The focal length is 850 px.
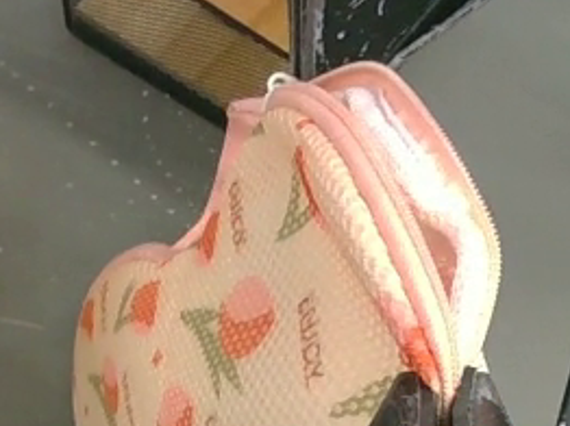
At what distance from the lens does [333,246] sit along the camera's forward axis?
0.161 meters

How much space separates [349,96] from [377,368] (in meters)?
0.053

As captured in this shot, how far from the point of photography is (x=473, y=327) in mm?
141

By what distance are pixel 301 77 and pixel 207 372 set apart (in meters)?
0.082

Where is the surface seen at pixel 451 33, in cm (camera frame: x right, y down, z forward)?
(10.5, -11.3, 53.8)

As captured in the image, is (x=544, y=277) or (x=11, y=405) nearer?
(x=11, y=405)

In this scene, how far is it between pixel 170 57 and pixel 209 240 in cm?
26.6

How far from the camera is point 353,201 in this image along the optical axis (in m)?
0.153

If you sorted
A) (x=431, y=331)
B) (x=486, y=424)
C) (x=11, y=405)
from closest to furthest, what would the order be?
(x=486, y=424), (x=431, y=331), (x=11, y=405)

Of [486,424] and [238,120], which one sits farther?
[238,120]

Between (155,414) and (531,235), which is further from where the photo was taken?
(531,235)

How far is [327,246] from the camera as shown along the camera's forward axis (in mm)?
163

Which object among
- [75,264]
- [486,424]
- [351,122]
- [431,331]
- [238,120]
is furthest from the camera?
[75,264]

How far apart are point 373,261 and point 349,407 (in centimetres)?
3.3

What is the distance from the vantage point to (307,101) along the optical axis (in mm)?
170

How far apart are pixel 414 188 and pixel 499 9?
0.438 m

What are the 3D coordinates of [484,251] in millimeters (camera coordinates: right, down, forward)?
(36, 7, 149)

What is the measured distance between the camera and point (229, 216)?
0.211 metres

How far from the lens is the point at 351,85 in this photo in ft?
0.569

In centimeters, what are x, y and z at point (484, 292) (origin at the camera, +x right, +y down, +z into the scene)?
(3.5, 1.4, 14.6)

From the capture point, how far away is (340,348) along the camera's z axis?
162 millimetres

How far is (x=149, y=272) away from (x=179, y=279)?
2.8 cm

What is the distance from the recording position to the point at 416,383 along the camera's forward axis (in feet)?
0.434
